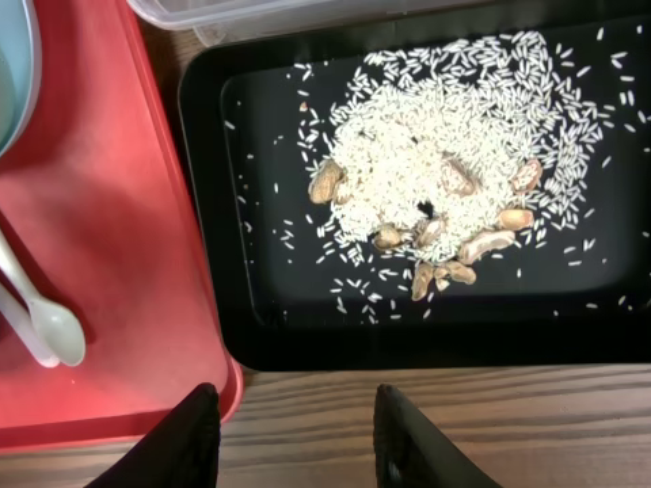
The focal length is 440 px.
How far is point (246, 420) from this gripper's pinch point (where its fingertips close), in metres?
0.257

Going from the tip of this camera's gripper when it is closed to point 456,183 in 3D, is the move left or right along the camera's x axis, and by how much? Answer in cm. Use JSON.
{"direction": "right", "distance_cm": 8.0}

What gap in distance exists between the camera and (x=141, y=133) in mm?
267

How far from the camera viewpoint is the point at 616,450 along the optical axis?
30.4 cm

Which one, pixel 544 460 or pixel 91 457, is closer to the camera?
pixel 544 460

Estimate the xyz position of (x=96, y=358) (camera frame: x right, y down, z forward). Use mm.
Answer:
(-173, 87, 320)

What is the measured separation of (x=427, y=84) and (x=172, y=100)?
0.149m

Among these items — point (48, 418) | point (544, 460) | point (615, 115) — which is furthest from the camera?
point (48, 418)

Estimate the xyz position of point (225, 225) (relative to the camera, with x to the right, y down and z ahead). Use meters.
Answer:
(-0.061, -0.011, 0.264)

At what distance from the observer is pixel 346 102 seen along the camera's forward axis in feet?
0.824

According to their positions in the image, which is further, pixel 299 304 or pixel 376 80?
pixel 299 304

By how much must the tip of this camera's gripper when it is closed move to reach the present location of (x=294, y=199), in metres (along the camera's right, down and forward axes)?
(-0.012, -0.062, 0.175)

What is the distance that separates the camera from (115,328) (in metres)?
0.311

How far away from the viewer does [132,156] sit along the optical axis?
0.272m

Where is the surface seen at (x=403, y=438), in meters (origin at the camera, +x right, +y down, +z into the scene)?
(0.012, 0.031, 0.071)

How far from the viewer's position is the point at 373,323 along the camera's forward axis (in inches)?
11.43

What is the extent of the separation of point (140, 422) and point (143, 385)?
0.031 metres

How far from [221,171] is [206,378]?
15.5 cm

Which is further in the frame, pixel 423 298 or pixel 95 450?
pixel 95 450

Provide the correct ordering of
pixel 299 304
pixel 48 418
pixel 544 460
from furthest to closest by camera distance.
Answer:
pixel 48 418
pixel 544 460
pixel 299 304

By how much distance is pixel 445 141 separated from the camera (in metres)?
0.250

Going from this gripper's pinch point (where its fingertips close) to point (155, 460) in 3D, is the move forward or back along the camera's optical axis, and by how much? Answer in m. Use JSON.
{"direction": "back", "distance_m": 0.035}

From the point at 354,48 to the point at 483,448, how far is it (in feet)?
0.904

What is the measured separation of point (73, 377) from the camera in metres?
0.329

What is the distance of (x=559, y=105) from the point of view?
24.2 centimetres

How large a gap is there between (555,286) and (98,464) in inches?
14.76

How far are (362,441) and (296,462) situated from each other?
0.182 ft
